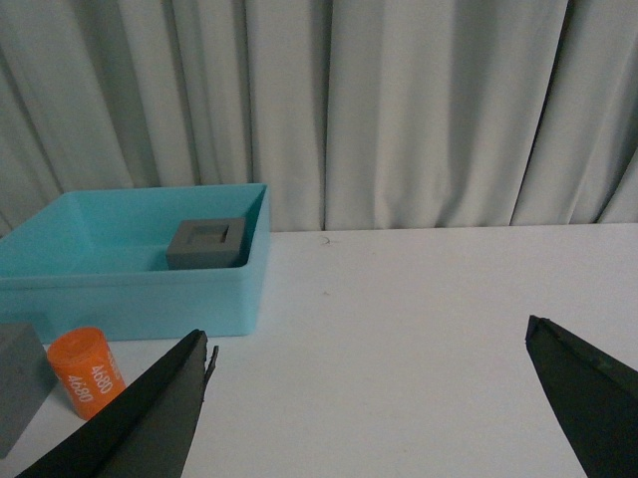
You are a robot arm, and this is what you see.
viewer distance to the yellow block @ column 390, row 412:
not in this picture
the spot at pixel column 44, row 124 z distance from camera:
22.9 inches
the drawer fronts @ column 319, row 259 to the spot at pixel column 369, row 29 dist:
no drawer fronts visible
